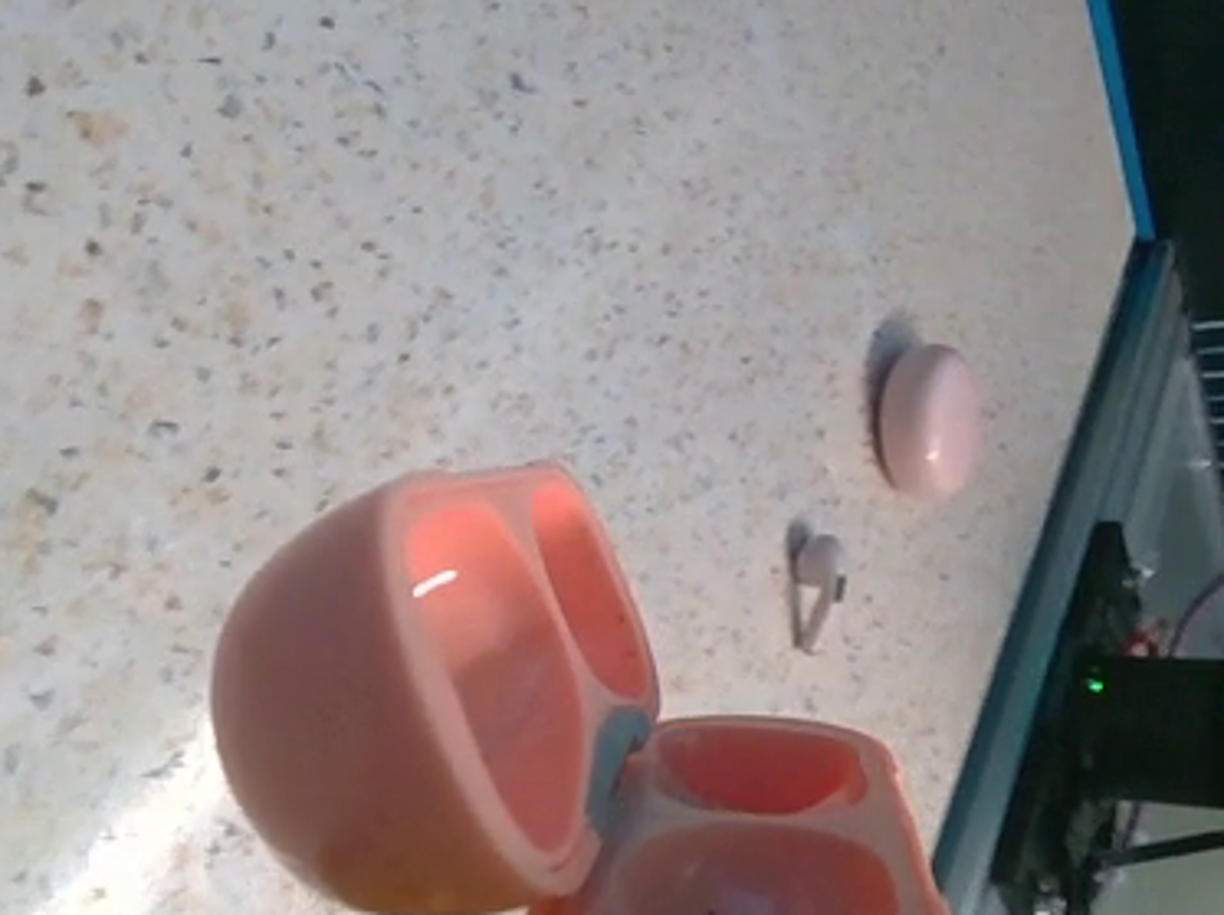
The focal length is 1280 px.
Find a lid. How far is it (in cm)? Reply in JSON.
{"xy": [493, 677], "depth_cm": 7.7}
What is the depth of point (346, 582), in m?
0.061
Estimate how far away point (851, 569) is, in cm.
38.4
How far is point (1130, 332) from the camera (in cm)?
66.4
